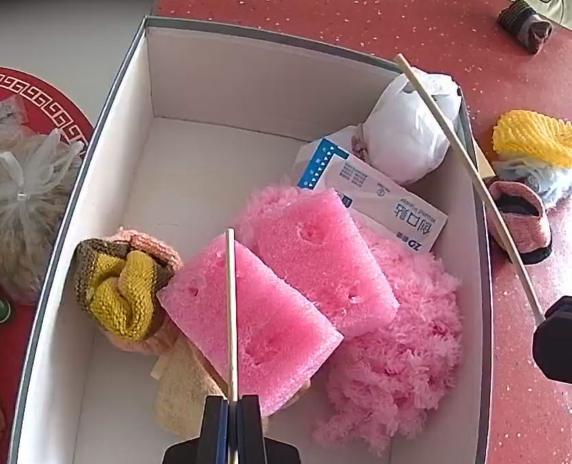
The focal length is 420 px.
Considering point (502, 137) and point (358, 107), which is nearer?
point (358, 107)

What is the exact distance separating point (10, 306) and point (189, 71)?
312 millimetres

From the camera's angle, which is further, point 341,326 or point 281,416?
point 281,416

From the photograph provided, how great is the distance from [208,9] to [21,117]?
0.320 metres

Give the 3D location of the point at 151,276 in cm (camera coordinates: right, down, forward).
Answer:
(-5.9, 1.9, 18.0)

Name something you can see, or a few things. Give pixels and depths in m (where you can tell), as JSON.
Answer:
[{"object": "white bag", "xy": [408, 125], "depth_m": 0.225}, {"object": "plaster packet", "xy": [376, 202], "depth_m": 0.245}, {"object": "thin pale stick", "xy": [230, 303]}, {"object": "white box", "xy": [120, 119], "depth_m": 0.216}]

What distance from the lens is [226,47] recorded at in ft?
0.801

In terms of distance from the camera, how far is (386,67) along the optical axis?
0.247 meters

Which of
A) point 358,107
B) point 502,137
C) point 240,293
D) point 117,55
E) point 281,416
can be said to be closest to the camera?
point 240,293

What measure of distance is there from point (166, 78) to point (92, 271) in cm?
15.7

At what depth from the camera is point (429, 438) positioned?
0.203 meters

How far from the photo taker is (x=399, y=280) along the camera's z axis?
0.674 feet

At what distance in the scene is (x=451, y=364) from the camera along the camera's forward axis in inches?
7.66

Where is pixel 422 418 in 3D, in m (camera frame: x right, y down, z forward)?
(0.074, 0.095, 0.199)

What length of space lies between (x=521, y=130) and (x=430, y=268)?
208mm

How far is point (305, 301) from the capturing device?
161 millimetres

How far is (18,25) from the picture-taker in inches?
38.51

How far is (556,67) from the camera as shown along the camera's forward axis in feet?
1.630
